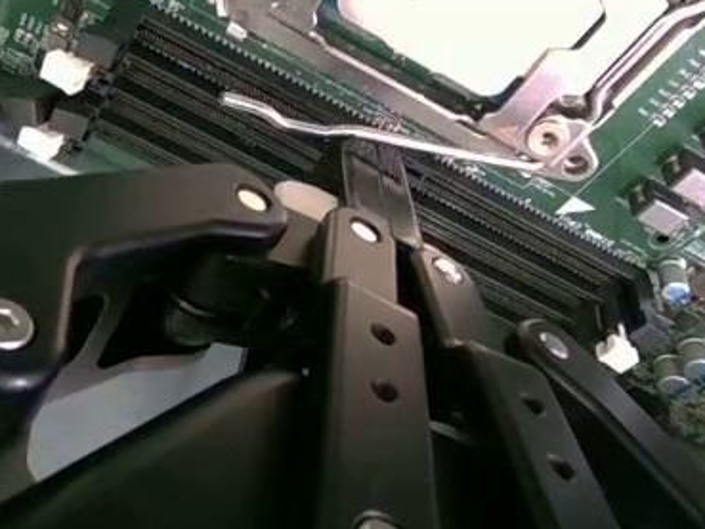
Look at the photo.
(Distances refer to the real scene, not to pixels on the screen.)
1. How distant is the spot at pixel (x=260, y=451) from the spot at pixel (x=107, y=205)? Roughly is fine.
38 millimeters
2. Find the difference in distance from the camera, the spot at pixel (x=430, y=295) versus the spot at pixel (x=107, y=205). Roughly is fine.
25 millimeters
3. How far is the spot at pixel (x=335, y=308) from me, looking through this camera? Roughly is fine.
94 millimeters
